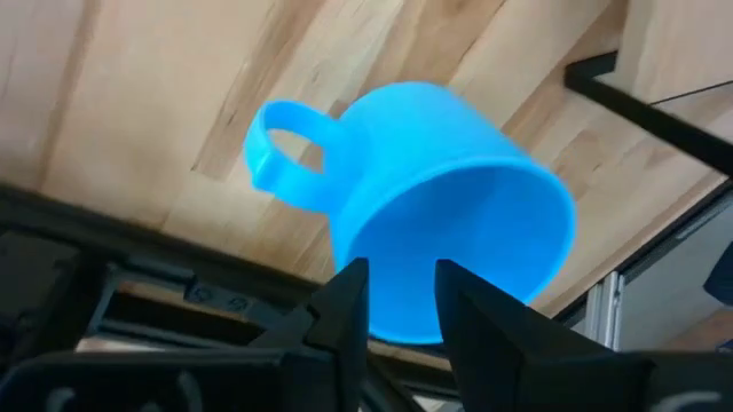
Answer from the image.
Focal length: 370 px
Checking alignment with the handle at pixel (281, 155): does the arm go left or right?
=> left
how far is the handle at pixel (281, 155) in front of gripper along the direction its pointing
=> ~0.6 inches
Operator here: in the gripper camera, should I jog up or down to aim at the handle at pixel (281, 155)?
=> up
